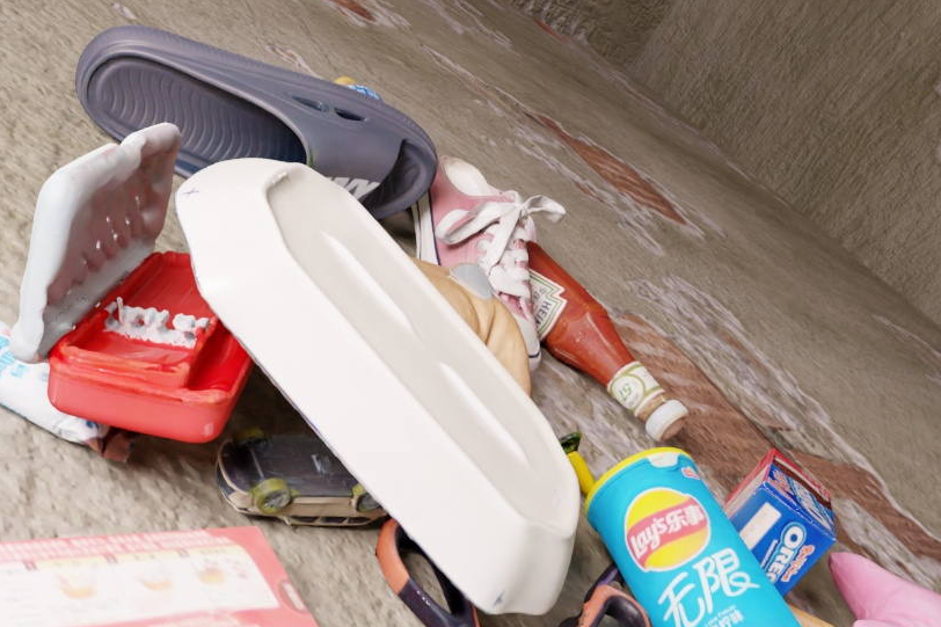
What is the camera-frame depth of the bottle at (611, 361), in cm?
86.3
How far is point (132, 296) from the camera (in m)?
0.446
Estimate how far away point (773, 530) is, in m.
0.697
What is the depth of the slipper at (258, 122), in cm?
75.1
